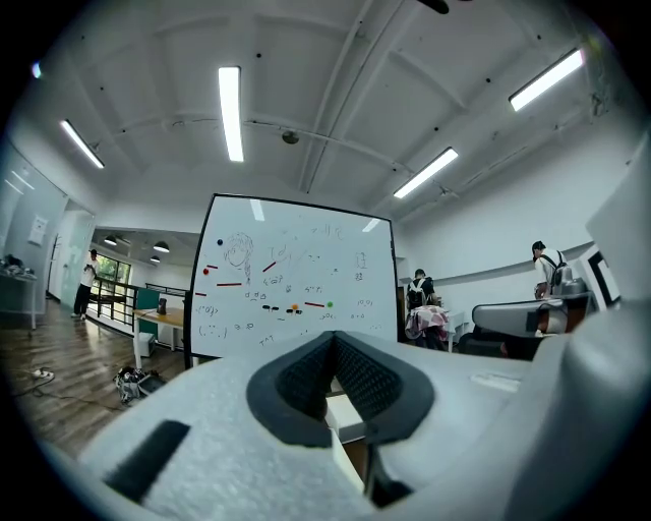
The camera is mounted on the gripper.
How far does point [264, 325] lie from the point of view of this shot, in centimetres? Roughly 69.7 cm.
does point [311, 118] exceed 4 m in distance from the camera No.
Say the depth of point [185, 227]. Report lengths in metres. Roughly 2.473 m.
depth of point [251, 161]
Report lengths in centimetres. Roughly 278.8 cm.
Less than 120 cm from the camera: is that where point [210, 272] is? Yes.
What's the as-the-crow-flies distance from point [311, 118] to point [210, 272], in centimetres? Roughly 270.7 cm.
